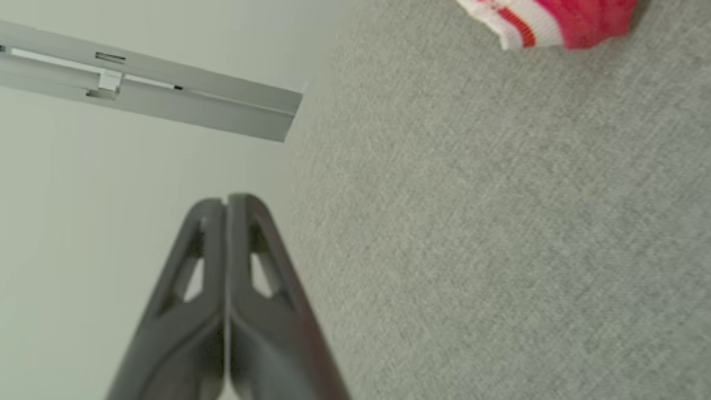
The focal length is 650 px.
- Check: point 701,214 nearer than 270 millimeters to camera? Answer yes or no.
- Yes.
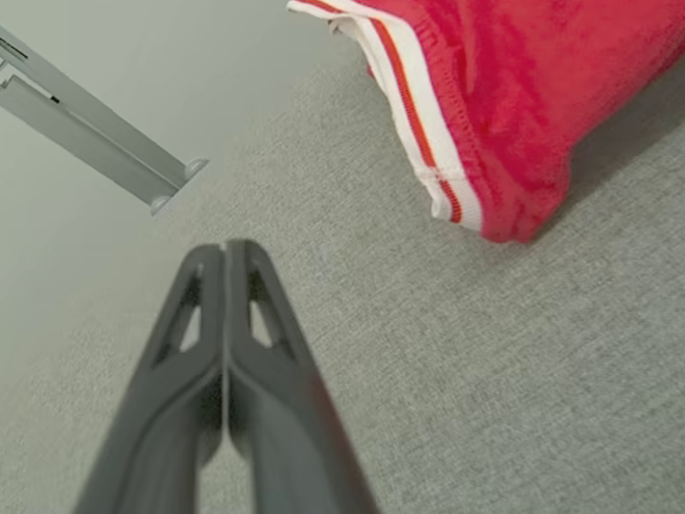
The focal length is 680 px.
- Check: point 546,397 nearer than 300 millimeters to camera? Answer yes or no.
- Yes.
